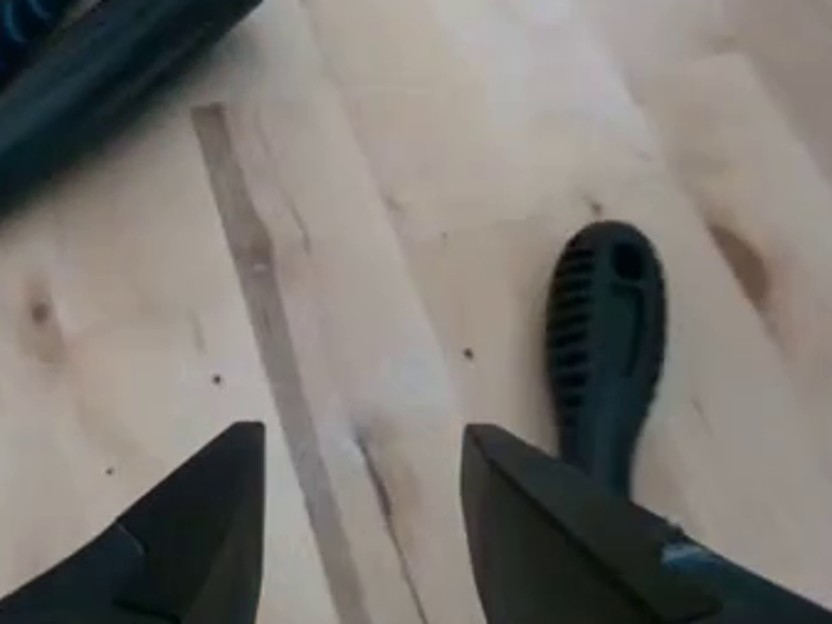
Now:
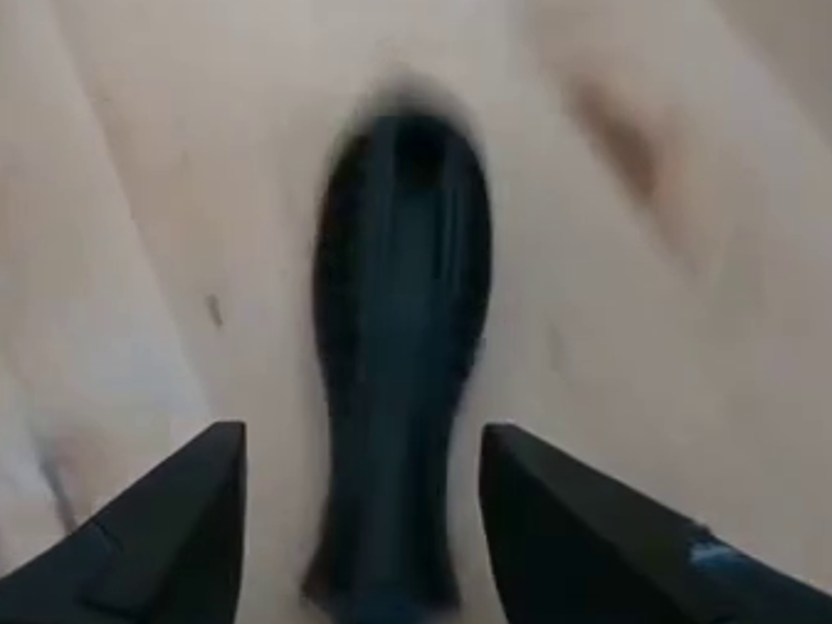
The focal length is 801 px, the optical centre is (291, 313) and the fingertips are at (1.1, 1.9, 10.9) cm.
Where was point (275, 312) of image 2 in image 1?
[508, 356]
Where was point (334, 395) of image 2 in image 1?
[565, 415]
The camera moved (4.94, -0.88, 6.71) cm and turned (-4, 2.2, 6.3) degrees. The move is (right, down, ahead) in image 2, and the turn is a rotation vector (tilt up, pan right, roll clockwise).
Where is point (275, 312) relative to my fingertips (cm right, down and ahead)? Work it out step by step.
Match in image 1: (508, 356)
Lens distortion: small
Without the rotation = (508, 356) rotated by (4, -2.2, -6.3) degrees = (476, 278)
Shift in x = 476 − 275 = 201 px
Pixels from centre = 476 − 291 = 185 px
Depth = (focal length × move right − pixels from centre × move ahead) / shift = (801 × 4.94 − 185 × 6.71) / 201 = (3956.94 − 1241.35) / 201 = 2715.59 / 201 = 13.5 cm
Right of the camera = (x − centre x) × depth / focal length = (275 − 291) × 13.5 / 801 = -0.3 cm
Down from the camera = (y − centre y) × depth / focal length = (312 − 313) × 13.5 / 801 = 0.0 cm
Offset = (right, down, depth) − fingertips = (-0.3, 0.0, 13.5) − (1.1, 1.9, 10.9) = (-1.4, -1.9, 2.6) cm
Between the fingers? no
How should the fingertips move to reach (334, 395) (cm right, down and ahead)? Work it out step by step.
Match in image 1: (565, 415)
Lens distortion: small
Without the rotation = (565, 415) rotated by (4, -2.2, -6.3) degrees = (536, 329)
Shift in x = 536 − 334 = 202 px
Pixels from centre = 536 − 291 = 245 px
Depth = (focal length × move right − pixels from centre × move ahead) / shift = (801 × 4.94 − 245 × 6.71) / 202 = (3956.94 − 1643.95) / 202 = 2312.99 / 202 = 11.5 cm
Right of the camera = (x − centre x) × depth / focal length = (334 − 291) × 11.5 / 801 = 0.6 cm
Down from the camera = (y − centre y) × depth / focal length = (395 − 313) × 11.5 / 801 = 1.2 cm
Offset = (right, down, depth) − fingertips = (0.6, 1.2, 11.5) − (1.1, 1.9, 10.9) = (-0.5, -0.7, 0.6) cm
Between the fingers? maybe
